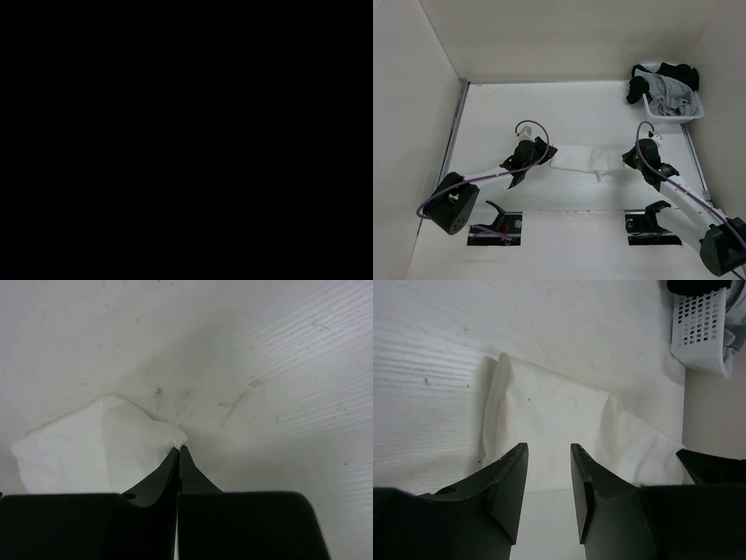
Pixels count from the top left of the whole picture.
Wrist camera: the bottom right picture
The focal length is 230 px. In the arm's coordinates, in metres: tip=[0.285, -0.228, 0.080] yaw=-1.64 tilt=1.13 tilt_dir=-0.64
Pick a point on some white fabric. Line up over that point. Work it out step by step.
White fabric: pixel (559, 415)
Where the gripper would land: (492, 442)
Offset right in the picture ≈ 0.069 m
Offset up in the picture ≈ 0.024 m
Picture right, in the arm's axes = (cos(yaw), sin(yaw)) = (cos(-1.64), sin(-1.64)) = (-0.069, -0.998)
Picture up, in the arm's axes = (-sin(yaw), cos(yaw)) = (0.998, -0.069)
Move = offset right · picture right + offset up · picture up = 0.069 · (-0.069, -0.998) + 0.024 · (0.998, -0.069) = (0.019, -0.071) m
Goal = tip + move = (0.285, -0.228) + (0.019, -0.071) = (0.304, -0.299) m
Length of the move = √(0.019² + (-0.071)²) = 0.073 m
Lined up to begin with (within 0.02 m)? 0.073 ≥ 0.02, so no
